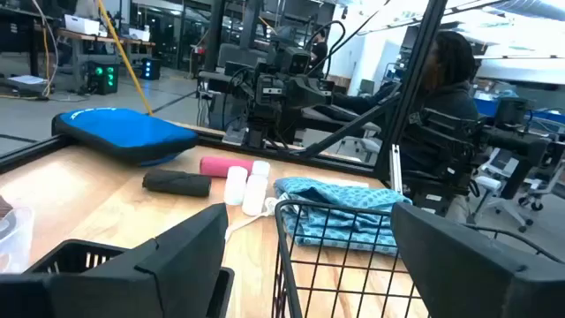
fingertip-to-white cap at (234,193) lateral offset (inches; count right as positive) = -4
